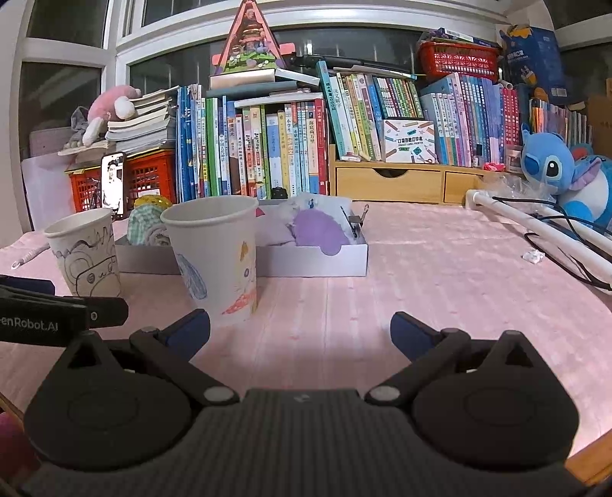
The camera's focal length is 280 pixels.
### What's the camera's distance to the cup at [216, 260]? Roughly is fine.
188 mm

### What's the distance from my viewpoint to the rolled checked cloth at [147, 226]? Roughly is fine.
321 mm

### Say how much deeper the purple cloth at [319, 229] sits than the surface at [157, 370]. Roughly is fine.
236 mm

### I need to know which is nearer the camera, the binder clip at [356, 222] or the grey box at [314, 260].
the grey box

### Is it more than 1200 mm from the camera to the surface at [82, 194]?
nope

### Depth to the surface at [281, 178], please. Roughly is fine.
665 mm

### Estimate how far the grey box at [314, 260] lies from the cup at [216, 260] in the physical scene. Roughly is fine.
116 mm

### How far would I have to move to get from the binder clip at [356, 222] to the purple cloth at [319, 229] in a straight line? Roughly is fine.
68 mm

